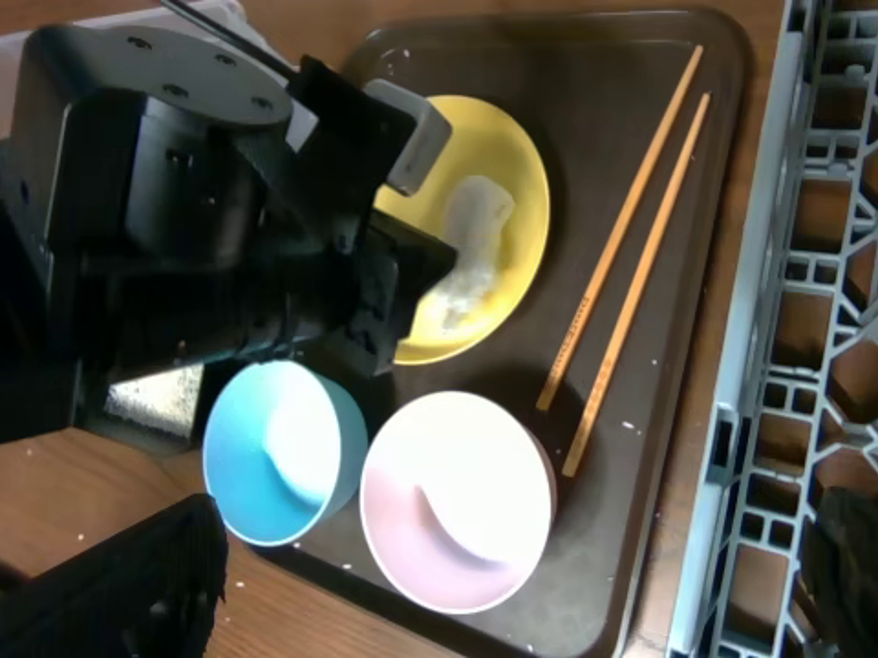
Would the scrap located at (472, 256) need to be moved right to sit directly in line with the unmoving gripper? Format: JSON
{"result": true}

Assuming the fingertips can cover 0.5 meters in a straight line, is the plate located at (503, 183) too far for them to reach? Format: JSON
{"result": false}

